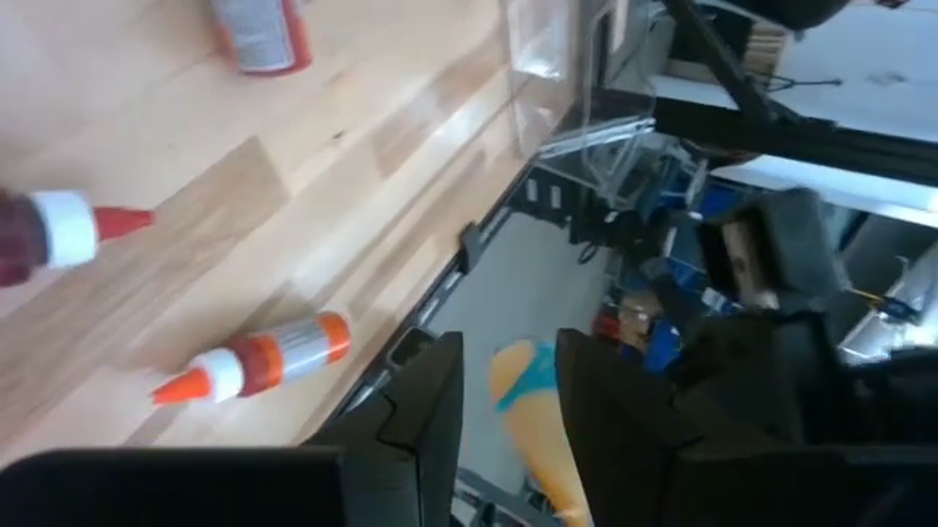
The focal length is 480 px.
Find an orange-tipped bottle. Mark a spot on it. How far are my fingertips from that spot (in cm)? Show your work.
Where the fingertips would meet: pixel (516, 351), depth ≈ 11.0 cm
Orange-tipped bottle: pixel (266, 357), depth ≈ 26.7 cm
Forward = object depth - fingertip depth = 26.7 - 11.0 = 15.7 cm
Right of the fingertips ≈ -12.6 cm
Down from the fingertips ≈ 3.1 cm
Straight-line distance = √(forward² + right² + down²) = √(15.7² + (-12.6)² + 3.1²) = 20.4 cm
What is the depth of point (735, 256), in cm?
16.3
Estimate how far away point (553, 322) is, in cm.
447.3
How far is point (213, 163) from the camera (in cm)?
23.4
